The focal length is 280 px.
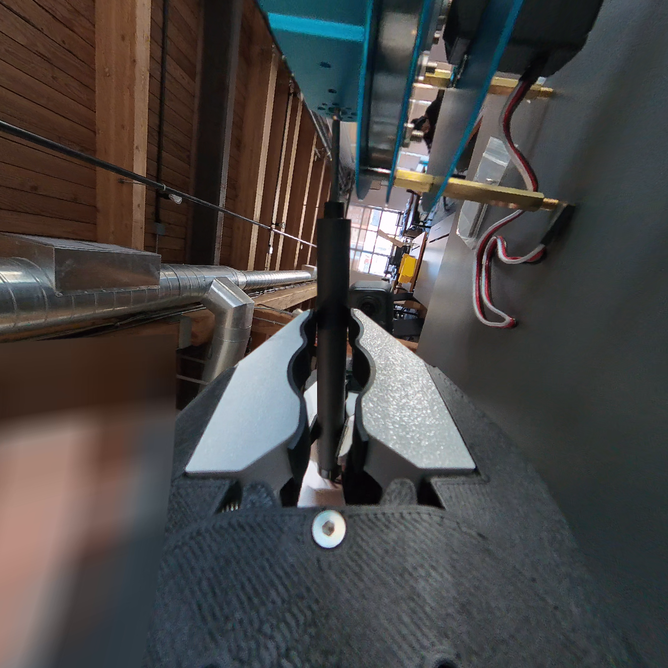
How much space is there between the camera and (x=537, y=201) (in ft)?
0.354

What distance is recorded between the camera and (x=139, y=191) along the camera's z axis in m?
2.179

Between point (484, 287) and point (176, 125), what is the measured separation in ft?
12.130

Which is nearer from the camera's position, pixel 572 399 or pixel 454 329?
pixel 572 399

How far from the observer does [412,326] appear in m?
2.672

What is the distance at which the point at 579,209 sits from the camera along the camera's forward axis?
0.315ft

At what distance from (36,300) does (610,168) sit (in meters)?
1.907

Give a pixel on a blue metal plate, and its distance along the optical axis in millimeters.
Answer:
[325, 68], 88 millimeters

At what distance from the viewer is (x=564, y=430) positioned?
0.080 m

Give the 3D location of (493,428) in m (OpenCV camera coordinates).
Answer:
(0.042, 0.025, 0.073)

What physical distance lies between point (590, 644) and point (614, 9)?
0.185 meters

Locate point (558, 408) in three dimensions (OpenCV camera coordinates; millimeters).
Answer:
(68, 23, 85)

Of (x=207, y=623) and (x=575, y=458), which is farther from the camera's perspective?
(x=575, y=458)

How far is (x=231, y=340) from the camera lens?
109.35 inches

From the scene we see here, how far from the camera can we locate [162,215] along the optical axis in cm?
282.5

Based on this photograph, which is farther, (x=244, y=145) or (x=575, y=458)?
(x=244, y=145)

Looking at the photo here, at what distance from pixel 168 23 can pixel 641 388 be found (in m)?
3.913

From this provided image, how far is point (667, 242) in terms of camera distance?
0.208 ft
